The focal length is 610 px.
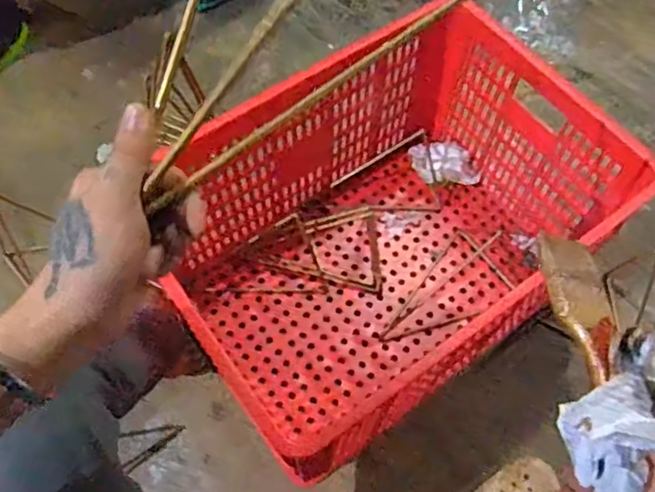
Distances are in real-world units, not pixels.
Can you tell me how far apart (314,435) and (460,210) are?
0.47 m

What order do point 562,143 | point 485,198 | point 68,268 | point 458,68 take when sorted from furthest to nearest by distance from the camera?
point 485,198
point 458,68
point 562,143
point 68,268

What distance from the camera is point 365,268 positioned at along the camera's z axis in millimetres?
1035

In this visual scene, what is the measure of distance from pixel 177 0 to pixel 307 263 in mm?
667

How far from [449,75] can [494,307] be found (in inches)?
15.58

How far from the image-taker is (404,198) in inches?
43.44

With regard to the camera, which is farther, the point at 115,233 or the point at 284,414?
the point at 284,414

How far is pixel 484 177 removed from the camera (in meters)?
1.09

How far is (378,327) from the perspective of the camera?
99.1cm

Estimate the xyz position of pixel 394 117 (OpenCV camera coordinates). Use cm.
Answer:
(11.7, -22.5, 106.7)

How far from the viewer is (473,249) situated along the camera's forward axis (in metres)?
1.05

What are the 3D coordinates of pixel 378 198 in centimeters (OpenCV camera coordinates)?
(9.4, -8.7, 110.5)

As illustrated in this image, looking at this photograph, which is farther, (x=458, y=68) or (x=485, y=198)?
(x=485, y=198)

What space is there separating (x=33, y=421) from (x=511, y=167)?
2.669 feet

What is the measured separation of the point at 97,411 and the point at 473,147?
787mm

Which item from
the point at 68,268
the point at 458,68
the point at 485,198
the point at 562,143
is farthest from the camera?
the point at 485,198

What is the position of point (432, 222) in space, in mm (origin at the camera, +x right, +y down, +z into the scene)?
(187, -43, 1081)

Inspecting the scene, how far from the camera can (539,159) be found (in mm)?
955

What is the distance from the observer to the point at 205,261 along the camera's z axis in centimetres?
101.0

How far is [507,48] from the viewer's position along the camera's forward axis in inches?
35.04

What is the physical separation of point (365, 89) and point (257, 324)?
0.41 m

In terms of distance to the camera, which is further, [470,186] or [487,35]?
[470,186]

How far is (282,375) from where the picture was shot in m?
0.95
